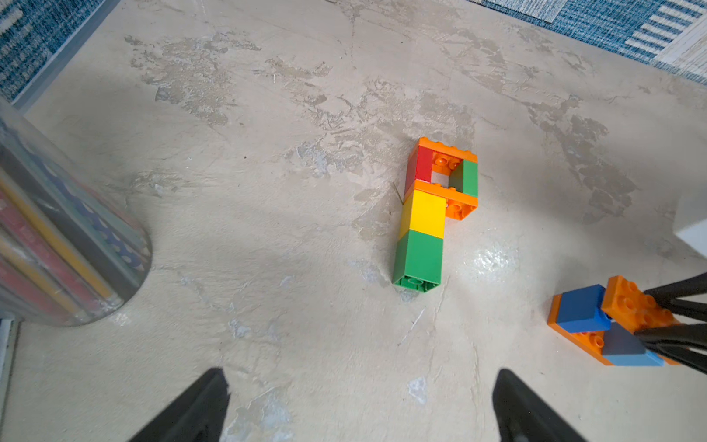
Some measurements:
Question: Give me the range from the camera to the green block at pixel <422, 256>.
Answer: Close to 0.241 meters.

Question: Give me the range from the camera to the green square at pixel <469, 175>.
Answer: Close to 0.286 meters.

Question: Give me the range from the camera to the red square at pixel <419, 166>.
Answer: Close to 0.280 meters.

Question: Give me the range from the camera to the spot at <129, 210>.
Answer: Close to 0.247 meters.

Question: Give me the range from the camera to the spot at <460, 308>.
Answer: Close to 0.261 meters.

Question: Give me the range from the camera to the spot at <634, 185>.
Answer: Close to 0.365 meters.

